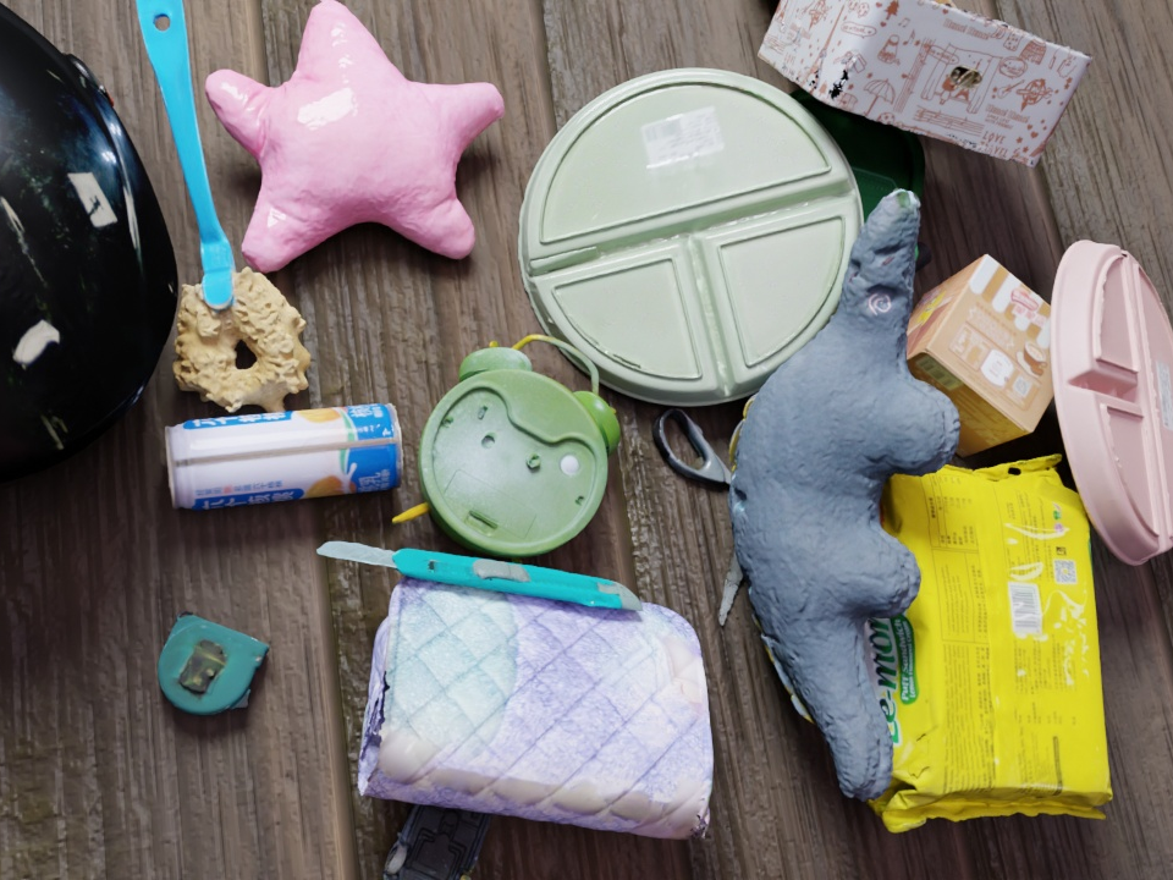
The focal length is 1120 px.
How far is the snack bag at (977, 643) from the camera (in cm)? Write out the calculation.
Edge pixels: (962, 467), (988, 817)
True size ≈ 22.6 cm
Size in pixels = √((988 - 962)² + (817 - 467)²) = 351 px
Depth = focal length × true size / size in pixels = 1120 × 22.6 / 351 = 72.1 cm
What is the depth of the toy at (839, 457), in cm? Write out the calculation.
Edge pixels: (912, 191), (808, 716)
True size ≈ 33.0 cm
Size in pixels = √((912 - 808)² + (716 - 191)²) = 535 px
Depth = focal length × true size / size in pixels = 1120 × 33.0 / 535 = 69.1 cm
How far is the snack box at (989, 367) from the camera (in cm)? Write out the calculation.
Edge pixels: (981, 256), (981, 451)
True size ≈ 13.8 cm
Size in pixels = 451 - 256 = 195 px
Depth = focal length × true size / size in pixels = 1120 × 13.8 / 195 = 79.3 cm
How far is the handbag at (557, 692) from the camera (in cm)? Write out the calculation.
Edge pixels: (367, 688), (711, 730)
True size ≈ 19.9 cm
Size in pixels = √((711 - 367)² + (730 - 688)²) = 347 px
Depth = focal length × true size / size in pixels = 1120 × 19.9 / 347 = 64.2 cm
